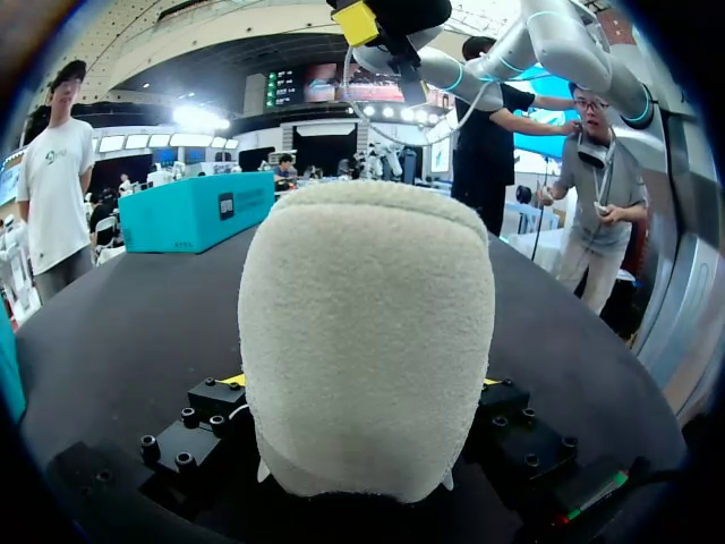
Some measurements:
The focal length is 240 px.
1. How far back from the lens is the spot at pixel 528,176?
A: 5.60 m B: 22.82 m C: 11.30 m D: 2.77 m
D: 2.77 m
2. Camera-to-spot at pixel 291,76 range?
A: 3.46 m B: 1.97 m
A: 3.46 m
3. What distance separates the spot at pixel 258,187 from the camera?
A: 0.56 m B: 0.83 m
A: 0.56 m
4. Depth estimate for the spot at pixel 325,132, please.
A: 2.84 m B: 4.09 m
B: 4.09 m
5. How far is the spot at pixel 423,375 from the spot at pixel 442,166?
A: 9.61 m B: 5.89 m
B: 5.89 m
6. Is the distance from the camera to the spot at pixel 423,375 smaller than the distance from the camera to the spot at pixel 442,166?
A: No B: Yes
B: Yes
